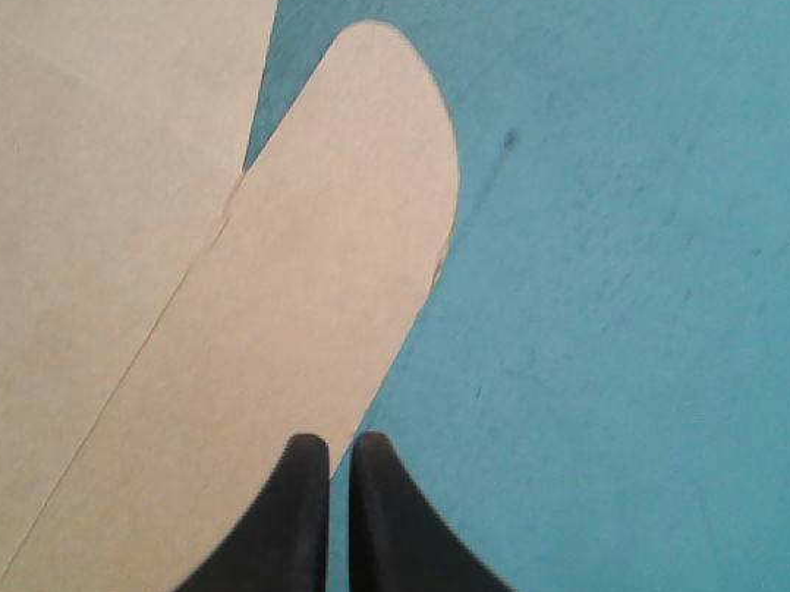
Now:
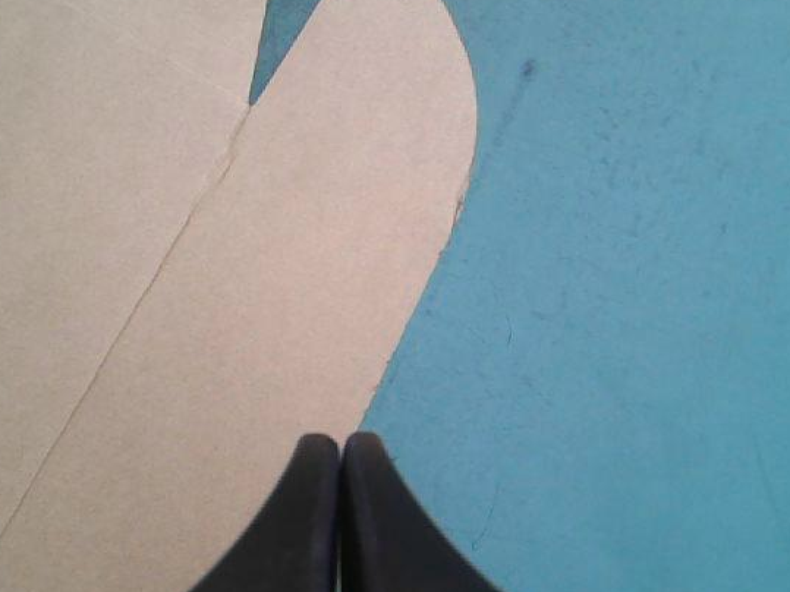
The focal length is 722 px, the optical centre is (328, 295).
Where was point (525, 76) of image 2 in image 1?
[506, 147]
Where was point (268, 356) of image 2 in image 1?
[255, 405]
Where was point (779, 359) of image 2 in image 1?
[731, 419]
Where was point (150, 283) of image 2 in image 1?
[150, 335]
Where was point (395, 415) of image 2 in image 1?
hidden
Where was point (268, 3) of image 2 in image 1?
[268, 72]
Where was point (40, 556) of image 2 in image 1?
[45, 579]
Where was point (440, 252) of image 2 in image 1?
[417, 311]
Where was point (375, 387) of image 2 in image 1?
[351, 435]
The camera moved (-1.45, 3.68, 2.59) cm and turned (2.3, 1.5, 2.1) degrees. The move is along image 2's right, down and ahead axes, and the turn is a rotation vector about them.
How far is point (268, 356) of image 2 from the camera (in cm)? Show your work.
Match in image 1: (255, 405)
Lens distortion: small
Corrected for the turn = (255, 405) rotated by (-2.3, -1.5, -2.1) degrees = (240, 438)
Parallax in y = 438 - 356 = 82 px
Pixels from centre = 438 - 295 = 143 px
Depth = (focal length · move down - pixels from centre · move ahead) / parallax = (722 · 3.68 - 143 · 2.59) / 82 = (2656.96 - 370.37) / 82 = 2286.59 / 82 = 27.9 cm
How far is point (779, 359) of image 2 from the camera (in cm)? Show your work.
Match in image 1: (731, 419)
Lens distortion: small
Corrected for the turn = (731, 419) rotated by (-2.3, -1.5, -2.1) degrees = (714, 433)
Parallax in y = 433 - 359 = 74 px
Pixels from centre = 433 - 295 = 138 px
Depth = (focal length · move down - pixels from centre · move ahead) / parallax = (722 · 3.68 - 138 · 2.59) / 74 = (2656.96 - 357.42) / 74 = 2299.54 / 74 = 31.1 cm
